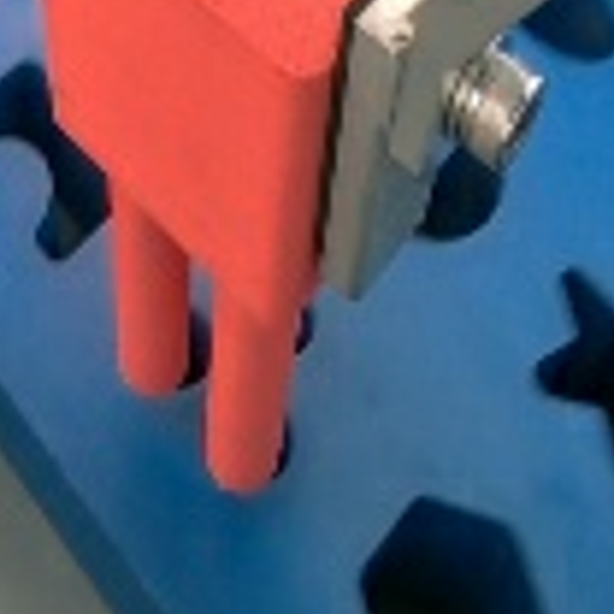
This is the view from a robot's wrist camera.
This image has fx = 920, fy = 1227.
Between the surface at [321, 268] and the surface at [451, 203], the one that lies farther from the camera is the surface at [451, 203].
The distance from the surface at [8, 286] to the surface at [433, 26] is 15.4 centimeters.
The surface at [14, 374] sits 22.1 centimeters from the camera.
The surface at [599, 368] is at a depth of 26.9 centimeters.
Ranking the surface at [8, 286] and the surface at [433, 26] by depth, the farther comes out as the surface at [8, 286].
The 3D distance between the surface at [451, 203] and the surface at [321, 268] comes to 16.6 centimeters.
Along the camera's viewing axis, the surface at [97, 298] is 23.3 centimeters out.
